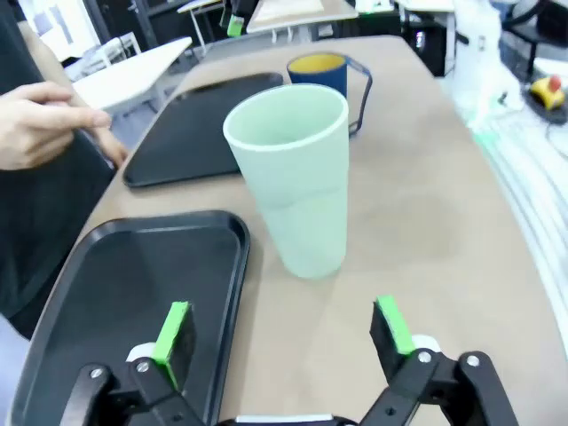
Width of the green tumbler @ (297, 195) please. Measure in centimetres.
7.5 cm

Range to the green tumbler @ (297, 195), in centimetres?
21.5 cm

